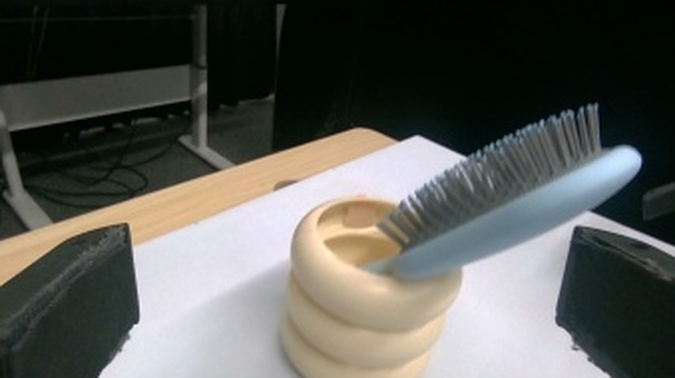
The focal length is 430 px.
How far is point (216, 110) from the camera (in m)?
2.305
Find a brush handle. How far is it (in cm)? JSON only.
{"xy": [544, 207], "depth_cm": 15.6}
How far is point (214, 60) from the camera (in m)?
2.124
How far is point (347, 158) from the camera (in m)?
0.606
